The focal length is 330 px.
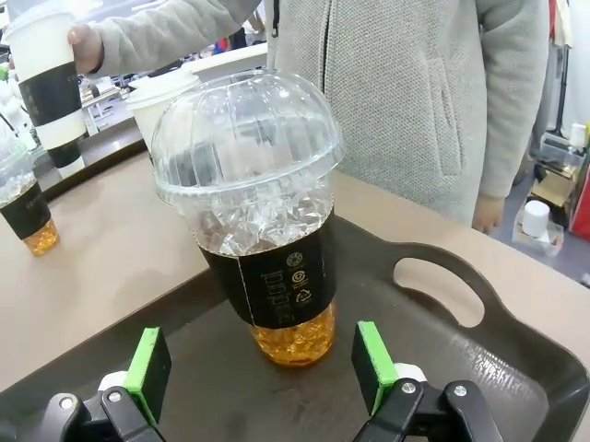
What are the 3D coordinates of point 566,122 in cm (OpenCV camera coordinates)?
(266.0, -105.8, 237.6)

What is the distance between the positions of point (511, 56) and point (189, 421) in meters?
0.493

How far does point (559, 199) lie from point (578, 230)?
215 millimetres

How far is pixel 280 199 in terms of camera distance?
13.2cm

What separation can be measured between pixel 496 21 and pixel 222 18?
40.8 cm

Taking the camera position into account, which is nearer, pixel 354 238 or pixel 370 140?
pixel 354 238

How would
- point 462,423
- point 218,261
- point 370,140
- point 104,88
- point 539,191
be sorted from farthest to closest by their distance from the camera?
point 104,88
point 539,191
point 370,140
point 218,261
point 462,423

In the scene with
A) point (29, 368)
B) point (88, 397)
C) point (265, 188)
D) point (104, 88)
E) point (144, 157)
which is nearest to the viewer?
point (265, 188)

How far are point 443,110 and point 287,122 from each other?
0.312 meters

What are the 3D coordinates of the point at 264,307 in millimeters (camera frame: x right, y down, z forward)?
(-16, 40, 168)

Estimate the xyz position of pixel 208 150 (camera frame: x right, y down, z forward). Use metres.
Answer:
(-0.033, -0.030, 0.122)

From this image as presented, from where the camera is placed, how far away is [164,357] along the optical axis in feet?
0.375

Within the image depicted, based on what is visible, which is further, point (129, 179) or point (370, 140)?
point (129, 179)

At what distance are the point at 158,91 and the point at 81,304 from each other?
0.789ft

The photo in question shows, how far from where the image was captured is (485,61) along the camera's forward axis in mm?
346

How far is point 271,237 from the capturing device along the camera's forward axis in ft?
0.464

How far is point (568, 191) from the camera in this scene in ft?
4.752

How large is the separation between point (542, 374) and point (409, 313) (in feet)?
0.373

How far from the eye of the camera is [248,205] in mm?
130

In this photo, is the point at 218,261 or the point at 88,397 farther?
the point at 88,397

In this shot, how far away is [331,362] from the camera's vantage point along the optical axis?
0.219 metres

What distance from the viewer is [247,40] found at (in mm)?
4700

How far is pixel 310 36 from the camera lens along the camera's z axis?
1.278 feet
